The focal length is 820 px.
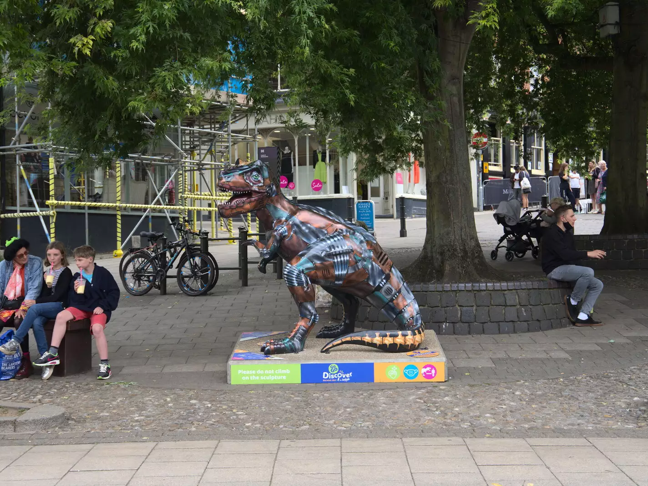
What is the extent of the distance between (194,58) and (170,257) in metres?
6.89

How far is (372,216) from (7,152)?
9.11m

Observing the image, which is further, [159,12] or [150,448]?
[159,12]

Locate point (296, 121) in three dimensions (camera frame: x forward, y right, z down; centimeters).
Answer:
(1042, -35, -155)

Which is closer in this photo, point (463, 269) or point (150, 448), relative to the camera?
point (150, 448)

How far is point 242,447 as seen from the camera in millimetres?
5451

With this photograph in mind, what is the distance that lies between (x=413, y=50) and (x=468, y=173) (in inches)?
79.4

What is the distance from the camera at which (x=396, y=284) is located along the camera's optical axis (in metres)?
7.64

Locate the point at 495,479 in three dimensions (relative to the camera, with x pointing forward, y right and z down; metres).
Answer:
(4.73, 1.00, 1.37)

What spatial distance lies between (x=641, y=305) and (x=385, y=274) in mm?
5359

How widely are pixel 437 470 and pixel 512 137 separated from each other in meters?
16.4

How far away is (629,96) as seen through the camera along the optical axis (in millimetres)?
15636

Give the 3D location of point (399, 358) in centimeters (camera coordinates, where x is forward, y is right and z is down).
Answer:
(726, 67, 103)

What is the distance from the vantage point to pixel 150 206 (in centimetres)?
2109

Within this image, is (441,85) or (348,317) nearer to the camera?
(348,317)

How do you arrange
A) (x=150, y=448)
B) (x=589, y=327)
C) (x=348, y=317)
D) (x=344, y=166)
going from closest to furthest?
1. (x=150, y=448)
2. (x=348, y=317)
3. (x=589, y=327)
4. (x=344, y=166)

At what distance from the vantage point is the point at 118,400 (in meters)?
6.89

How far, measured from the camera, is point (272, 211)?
24.8 ft

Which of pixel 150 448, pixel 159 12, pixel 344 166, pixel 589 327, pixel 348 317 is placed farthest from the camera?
pixel 344 166

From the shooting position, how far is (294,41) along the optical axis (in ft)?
25.5

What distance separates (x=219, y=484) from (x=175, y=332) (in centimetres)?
561

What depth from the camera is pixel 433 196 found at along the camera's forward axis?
35.7ft

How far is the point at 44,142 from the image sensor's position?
30.7 feet
